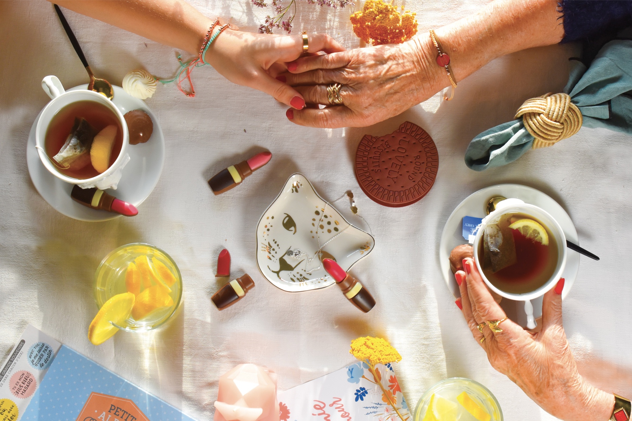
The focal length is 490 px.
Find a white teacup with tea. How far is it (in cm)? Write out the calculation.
Position in the image: (520, 252)
Opposite edges: (510, 199), (534, 327)
Apparent size = sqrt((534 - 510)^2 + (327 - 199)^2) = 130 px
Real size: about 13.1 cm
Distance from the camera = focal length * real size / apparent size = 490 * 13.1 / 130 = 49.4 cm
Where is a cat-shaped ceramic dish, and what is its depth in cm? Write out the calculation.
Position in the image: (304, 238)
Opposite edges: (262, 218), (356, 261)
Apparent size = sqrt((356 - 262)^2 + (261 - 218)^2) = 103 px
Real size: about 11.4 cm
Distance from the camera = focal length * real size / apparent size = 490 * 11.4 / 103 = 54.2 cm
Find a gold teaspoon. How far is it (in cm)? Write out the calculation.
Position in the image: (93, 80)
Opposite edges: (54, 4), (110, 99)
Apparent size = sqrt((110 - 54)^2 + (99 - 4)^2) = 110 px
Real size: about 11.5 cm
Distance from the camera = focal length * real size / apparent size = 490 * 11.5 / 110 = 51.2 cm
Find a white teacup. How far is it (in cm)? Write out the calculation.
Position in the image: (553, 232)
Opposite edges: (515, 199), (534, 326)
Apparent size = sqrt((534 - 515)^2 + (326 - 199)^2) = 128 px
Real size: about 12.4 cm
Distance from the camera = focal length * real size / apparent size = 490 * 12.4 / 128 = 47.5 cm
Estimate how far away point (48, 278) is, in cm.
53.8
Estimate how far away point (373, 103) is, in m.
0.493
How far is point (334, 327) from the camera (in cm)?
54.2
